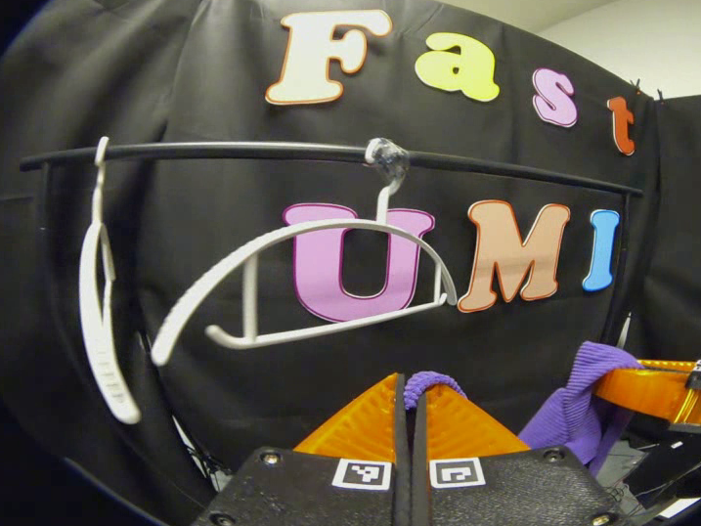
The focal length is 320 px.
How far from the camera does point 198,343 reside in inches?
23.86

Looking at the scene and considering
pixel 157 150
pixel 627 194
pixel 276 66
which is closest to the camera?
pixel 157 150

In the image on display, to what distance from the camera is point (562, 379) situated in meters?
0.713

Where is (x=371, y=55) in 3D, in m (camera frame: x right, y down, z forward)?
(0.021, -0.517, 0.550)

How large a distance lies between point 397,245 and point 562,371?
2.150ft

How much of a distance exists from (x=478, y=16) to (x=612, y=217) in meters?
0.775

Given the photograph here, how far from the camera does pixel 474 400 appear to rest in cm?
69.5

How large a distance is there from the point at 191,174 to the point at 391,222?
42.6 centimetres

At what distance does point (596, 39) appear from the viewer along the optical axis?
0.795 meters

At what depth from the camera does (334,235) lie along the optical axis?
0.612 metres

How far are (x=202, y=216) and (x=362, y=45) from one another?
0.536 meters

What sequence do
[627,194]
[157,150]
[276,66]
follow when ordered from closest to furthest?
[157,150]
[627,194]
[276,66]

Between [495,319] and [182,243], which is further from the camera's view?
[495,319]

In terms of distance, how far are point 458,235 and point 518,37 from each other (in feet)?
2.295

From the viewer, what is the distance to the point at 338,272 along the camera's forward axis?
24.86 inches

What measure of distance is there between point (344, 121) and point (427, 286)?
43.4cm

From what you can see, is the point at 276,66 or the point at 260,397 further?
the point at 260,397

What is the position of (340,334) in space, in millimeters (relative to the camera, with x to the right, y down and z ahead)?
(-24, 171, 641)

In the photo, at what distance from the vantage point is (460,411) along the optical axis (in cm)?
10.6

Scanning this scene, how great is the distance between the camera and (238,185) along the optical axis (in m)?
0.571

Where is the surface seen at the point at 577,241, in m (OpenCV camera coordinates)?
(0.587, -0.052, 0.660)

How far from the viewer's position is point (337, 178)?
588mm

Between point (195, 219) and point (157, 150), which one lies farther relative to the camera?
point (195, 219)
